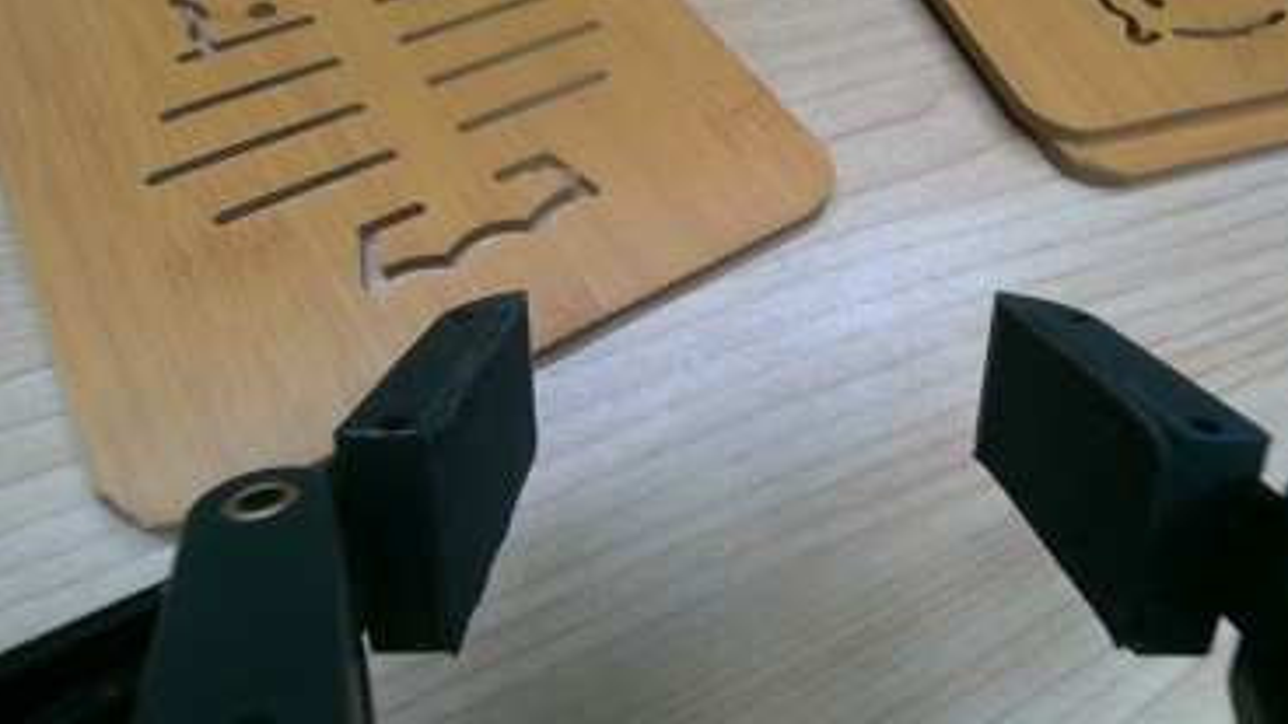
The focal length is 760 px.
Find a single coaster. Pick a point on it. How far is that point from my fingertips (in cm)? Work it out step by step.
Where the fingertips would meet: at (747, 355), depth ≈ 11.4 cm
Single coaster: at (362, 148), depth ≈ 15.4 cm
Ahead = object depth - fingertip depth = 15.4 - 11.4 = 4.0 cm
Right of the fingertips ≈ -7.5 cm
Down from the fingertips ≈ -3.9 cm
Straight-line distance = √(ahead² + right² + down²) = √(4.0² + (-7.5)² + (-3.9)²) = 9.4 cm
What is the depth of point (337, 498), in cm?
6.8
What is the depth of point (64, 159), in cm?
14.6
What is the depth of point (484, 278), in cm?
14.1
